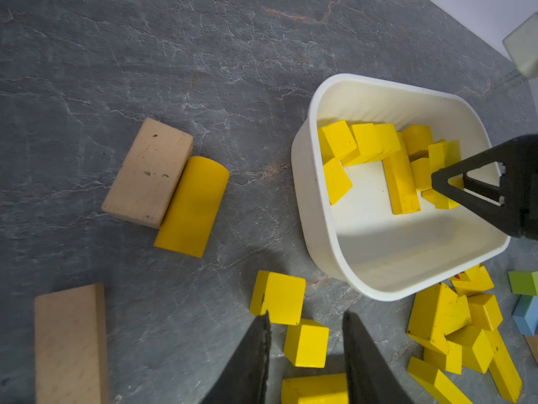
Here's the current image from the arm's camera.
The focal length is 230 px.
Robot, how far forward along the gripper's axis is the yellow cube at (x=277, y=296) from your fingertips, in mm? About 49 mm, forward only.
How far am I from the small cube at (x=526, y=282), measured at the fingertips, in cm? Close to 40.2 cm.
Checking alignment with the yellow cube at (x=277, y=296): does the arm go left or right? I'm going with left.
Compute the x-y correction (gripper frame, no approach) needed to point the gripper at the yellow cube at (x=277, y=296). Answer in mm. You'd move 17 mm left and 39 mm down.
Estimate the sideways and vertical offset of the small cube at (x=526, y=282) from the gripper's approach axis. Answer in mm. It's 324 mm right and 160 mm down in the gripper's frame.
